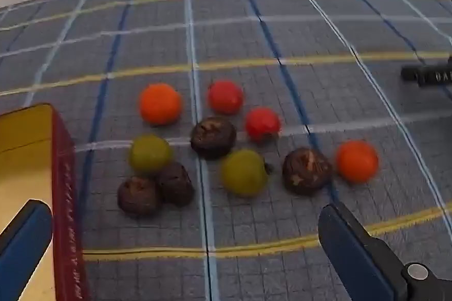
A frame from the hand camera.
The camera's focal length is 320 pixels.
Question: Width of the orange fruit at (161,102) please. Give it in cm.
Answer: 4.0

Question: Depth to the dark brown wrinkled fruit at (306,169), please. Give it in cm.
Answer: 22.6

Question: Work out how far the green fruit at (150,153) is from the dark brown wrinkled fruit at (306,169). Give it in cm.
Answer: 12.3

